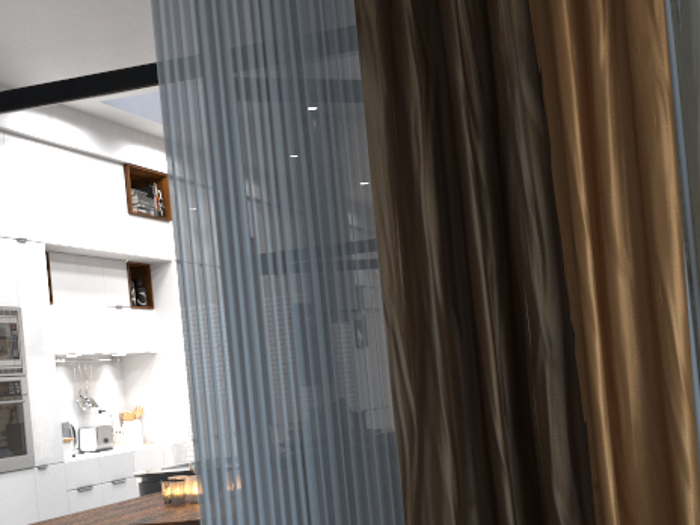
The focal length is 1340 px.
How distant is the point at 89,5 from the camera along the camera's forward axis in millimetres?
3531

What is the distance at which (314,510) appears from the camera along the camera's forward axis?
298 centimetres

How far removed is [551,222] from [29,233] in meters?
6.25

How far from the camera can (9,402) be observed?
7.99m

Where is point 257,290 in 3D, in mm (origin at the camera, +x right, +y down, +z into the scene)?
(-215, 65, 3084)

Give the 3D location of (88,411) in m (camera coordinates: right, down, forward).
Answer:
(-1.99, 1.13, 10.08)

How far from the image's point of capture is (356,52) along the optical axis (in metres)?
3.04

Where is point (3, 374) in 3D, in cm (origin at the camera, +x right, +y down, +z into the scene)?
(-210, 68, 802)

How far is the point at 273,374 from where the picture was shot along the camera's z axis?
3058 millimetres

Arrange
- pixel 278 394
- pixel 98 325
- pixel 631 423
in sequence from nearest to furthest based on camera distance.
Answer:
1. pixel 631 423
2. pixel 278 394
3. pixel 98 325

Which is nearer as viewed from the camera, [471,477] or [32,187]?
[471,477]

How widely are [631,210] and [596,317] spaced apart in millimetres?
240

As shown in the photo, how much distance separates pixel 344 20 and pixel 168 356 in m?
7.81

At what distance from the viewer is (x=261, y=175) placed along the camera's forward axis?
10.1 ft

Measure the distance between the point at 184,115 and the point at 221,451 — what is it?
79 centimetres

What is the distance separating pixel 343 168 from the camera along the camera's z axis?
304 cm

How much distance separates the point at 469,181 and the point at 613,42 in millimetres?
414

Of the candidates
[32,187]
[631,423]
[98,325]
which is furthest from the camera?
[98,325]

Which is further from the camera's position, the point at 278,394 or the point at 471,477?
the point at 278,394

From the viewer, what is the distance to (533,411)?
9.13 feet

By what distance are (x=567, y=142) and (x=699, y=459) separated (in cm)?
70

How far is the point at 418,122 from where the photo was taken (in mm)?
2862

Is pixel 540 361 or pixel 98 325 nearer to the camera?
pixel 540 361
